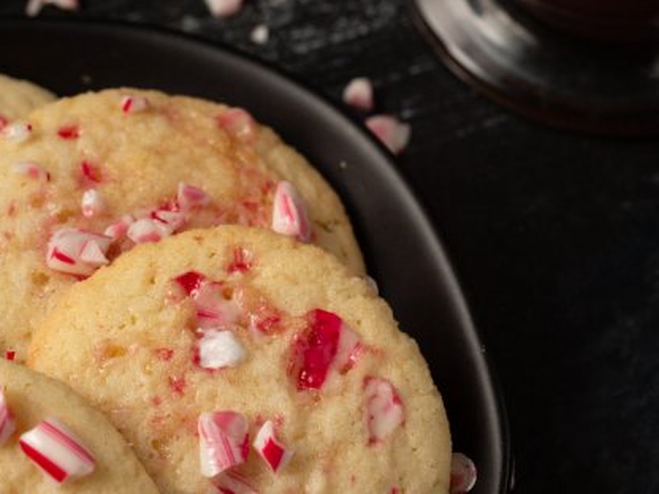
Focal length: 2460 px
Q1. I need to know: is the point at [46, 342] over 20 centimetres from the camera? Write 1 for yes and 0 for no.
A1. 1

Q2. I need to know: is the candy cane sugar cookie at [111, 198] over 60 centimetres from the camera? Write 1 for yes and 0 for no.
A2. 0

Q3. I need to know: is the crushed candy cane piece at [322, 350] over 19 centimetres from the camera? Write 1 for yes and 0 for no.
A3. 1

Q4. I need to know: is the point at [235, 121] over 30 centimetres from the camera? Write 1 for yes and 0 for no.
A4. 1

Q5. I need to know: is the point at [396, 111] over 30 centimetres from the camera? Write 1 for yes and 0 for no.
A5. 1

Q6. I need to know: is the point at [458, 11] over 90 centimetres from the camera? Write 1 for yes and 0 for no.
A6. 0

